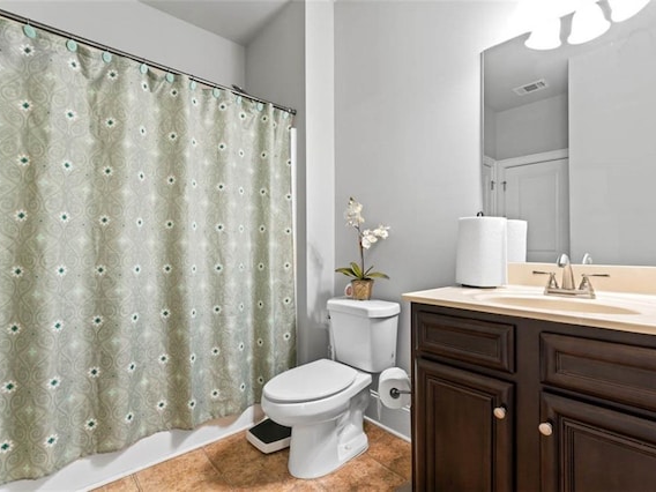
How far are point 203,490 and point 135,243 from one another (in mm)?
1106

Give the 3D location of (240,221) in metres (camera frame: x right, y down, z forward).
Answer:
(-0.47, -0.14, 1.90)

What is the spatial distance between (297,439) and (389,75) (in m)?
1.89

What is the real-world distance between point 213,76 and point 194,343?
1.88 meters

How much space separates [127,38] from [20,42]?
3.16 ft

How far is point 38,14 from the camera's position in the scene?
1.89 m

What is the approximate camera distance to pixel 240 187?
1913 mm

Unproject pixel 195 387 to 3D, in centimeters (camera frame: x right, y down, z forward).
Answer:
(-66, 71, 175)

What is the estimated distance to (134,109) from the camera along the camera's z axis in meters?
1.59

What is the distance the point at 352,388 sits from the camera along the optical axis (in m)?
1.55

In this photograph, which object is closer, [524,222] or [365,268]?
[524,222]

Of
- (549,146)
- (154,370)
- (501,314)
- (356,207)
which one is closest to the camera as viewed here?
(501,314)

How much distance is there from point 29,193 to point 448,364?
1682 mm

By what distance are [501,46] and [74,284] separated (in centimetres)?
206

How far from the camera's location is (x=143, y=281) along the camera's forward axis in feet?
5.29

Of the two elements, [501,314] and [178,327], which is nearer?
[501,314]

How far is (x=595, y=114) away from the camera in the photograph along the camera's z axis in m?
1.21

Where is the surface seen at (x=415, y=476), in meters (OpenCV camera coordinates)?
(0.31, 0.83, 1.21)

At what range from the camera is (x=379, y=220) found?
1935 mm

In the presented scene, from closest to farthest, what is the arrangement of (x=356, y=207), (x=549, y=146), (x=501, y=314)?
1. (x=501, y=314)
2. (x=549, y=146)
3. (x=356, y=207)

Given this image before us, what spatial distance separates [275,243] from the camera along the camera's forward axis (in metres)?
2.03

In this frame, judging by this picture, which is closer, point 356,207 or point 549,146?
point 549,146

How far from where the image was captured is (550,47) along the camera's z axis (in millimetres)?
1325
